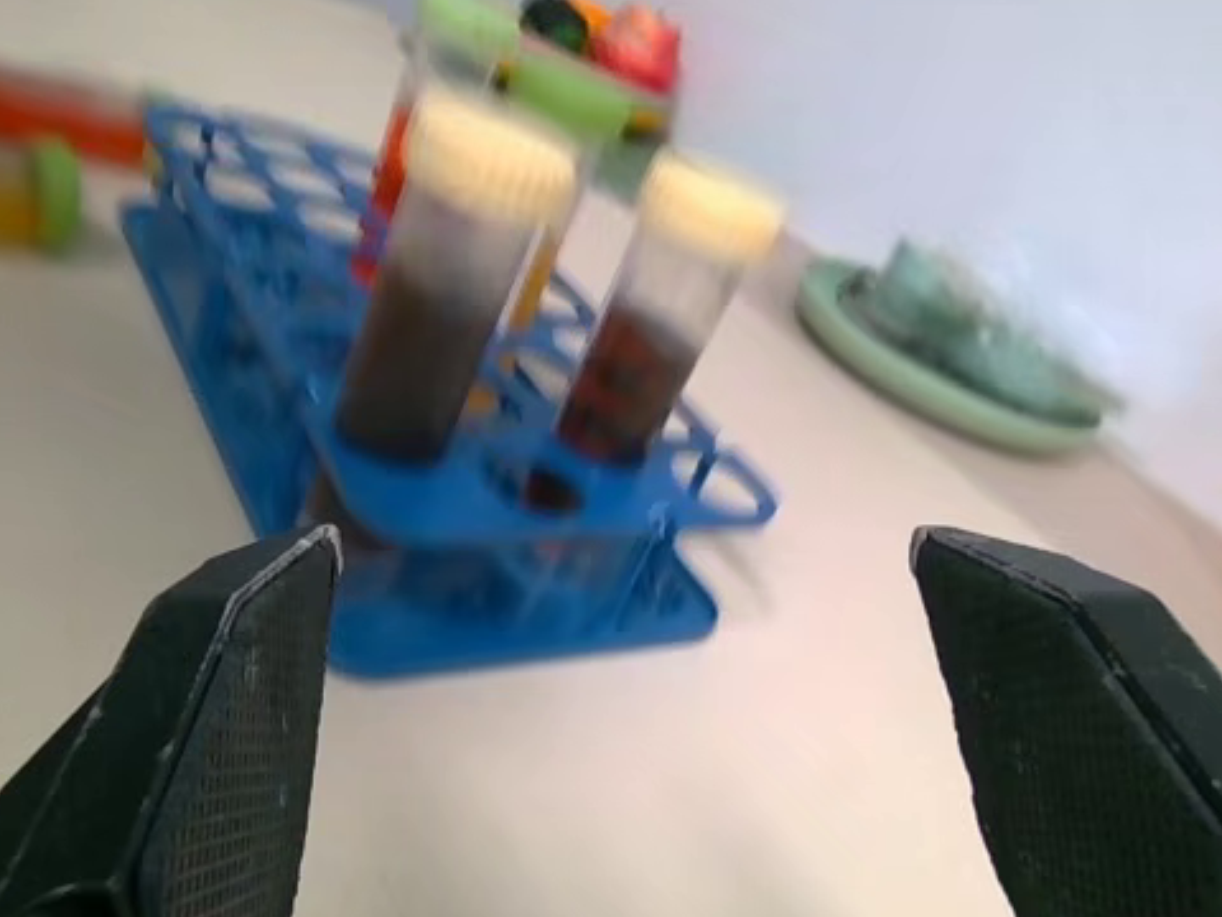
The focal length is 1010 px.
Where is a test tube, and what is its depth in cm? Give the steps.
Pixel: (706, 227)
Opposite edges: (586, 456), (726, 176)
Span in pixels = √((726 - 586)² + (456 - 176)²) = 313 px
Actual span ≈ 7.8 cm
Depth = focal length · actual span / span in pixels = 1010 · 7.8 / 313 = 25.2 cm
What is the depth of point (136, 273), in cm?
34.7
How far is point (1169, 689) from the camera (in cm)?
6.8
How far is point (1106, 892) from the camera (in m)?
0.070
